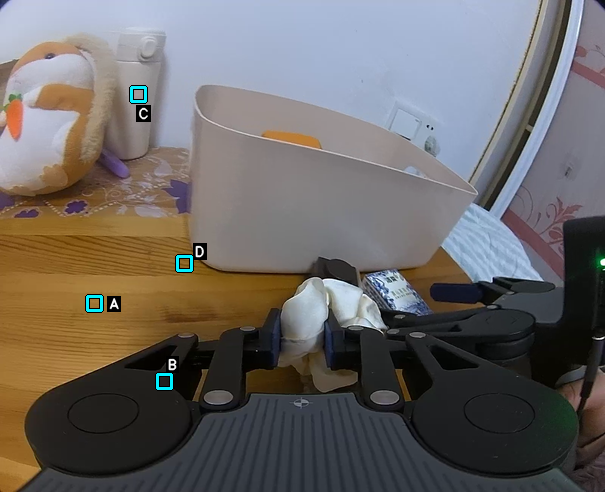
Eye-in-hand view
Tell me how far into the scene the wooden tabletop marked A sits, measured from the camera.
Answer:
I'd say 15.7 cm.
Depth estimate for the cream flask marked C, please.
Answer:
Somewhere near 26.8 cm.
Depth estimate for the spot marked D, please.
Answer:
Maybe 21.8 cm.
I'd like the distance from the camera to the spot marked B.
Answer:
Roughly 6.2 cm from the viewpoint.
